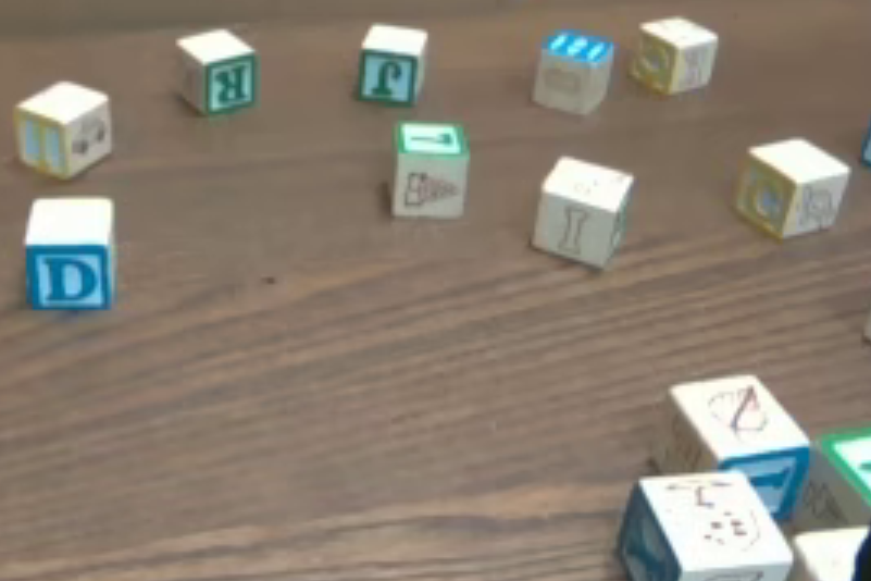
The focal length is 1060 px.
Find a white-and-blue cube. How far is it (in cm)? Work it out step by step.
Position in the image: (73, 259)
Edge pixels: (71, 200), (71, 308)
Apparent size = 308 − 200 = 108 px
Physical size ≈ 3.9 cm
Depth = focal length × physical size ÷ apparent size = 1060 × 3.9 ÷ 108 = 38.3 cm
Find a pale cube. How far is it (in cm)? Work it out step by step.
Position in the image: (588, 194)
Edge pixels: (570, 256), (594, 168)
Apparent size = √((594 − 570)² + (256 − 168)²) = 91 px
Physical size ≈ 3.7 cm
Depth = focal length × physical size ÷ apparent size = 1060 × 3.7 ÷ 91 = 43.1 cm
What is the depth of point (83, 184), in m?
0.469
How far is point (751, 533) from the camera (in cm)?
27.4
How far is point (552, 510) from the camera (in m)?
0.316
